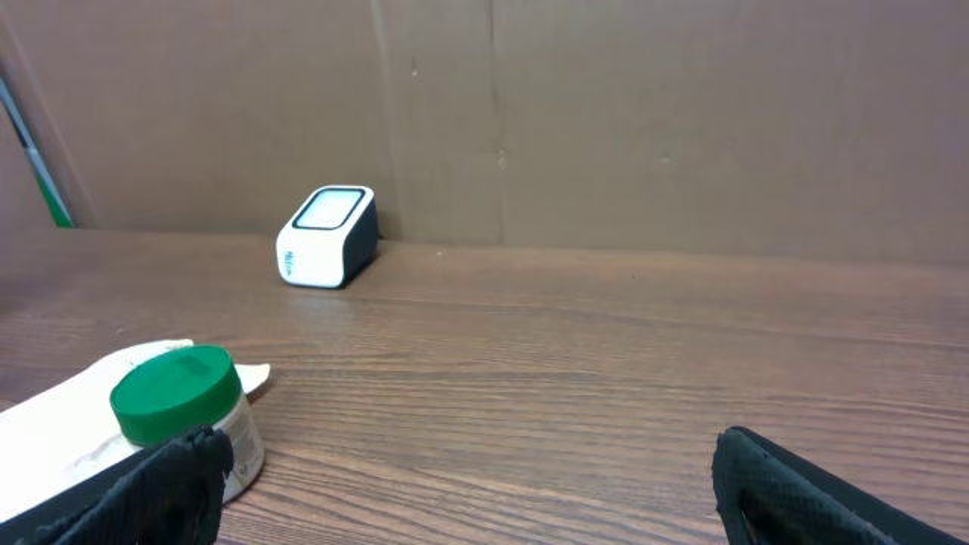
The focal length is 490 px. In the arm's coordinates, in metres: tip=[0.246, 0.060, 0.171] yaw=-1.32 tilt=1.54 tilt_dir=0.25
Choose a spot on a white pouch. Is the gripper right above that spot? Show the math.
White pouch: pixel (59, 432)
Going straight down, the gripper lands: below the picture
Error right in the picture ≈ -0.297 m
Error up in the picture ≈ 0.175 m
Picture right, in the arm's axes = (cos(yaw), sin(yaw)) = (cos(-1.32), sin(-1.32)) = (0.248, -0.969)
Picture up, in the arm's axes = (-sin(yaw), cos(yaw)) = (0.969, 0.248)
Move = error right × picture right + error up × picture up = -0.297 × (0.248, -0.969) + 0.175 × (0.969, 0.248) = (0.096, 0.331) m
Goal = tip + move = (0.246, 0.060) + (0.096, 0.331) = (0.342, 0.391) m
Length of the move = √(0.096² + 0.331²) = 0.345 m
Lined up (within 0.02 m)? 0.345 ≥ 0.02, so no
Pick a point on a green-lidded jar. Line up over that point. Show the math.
Green-lidded jar: pixel (179, 401)
Going straight down, the gripper lands: below the picture
Error right in the picture ≈ -0.176 m
Error up in the picture ≈ 0.141 m
Picture right, in the arm's axes = (cos(yaw), sin(yaw)) = (cos(-1.32), sin(-1.32)) = (0.248, -0.969)
Picture up, in the arm's axes = (-sin(yaw), cos(yaw)) = (0.969, 0.248)
Move = error right × picture right + error up × picture up = -0.176 × (0.248, -0.969) + 0.141 × (0.969, 0.248) = (0.093, 0.206) m
Goal = tip + move = (0.246, 0.060) + (0.093, 0.206) = (0.339, 0.266) m
Length of the move = √(0.093² + 0.206²) = 0.226 m
Lined up before moving (within 0.02 m)? 0.226 ≥ 0.02, so no
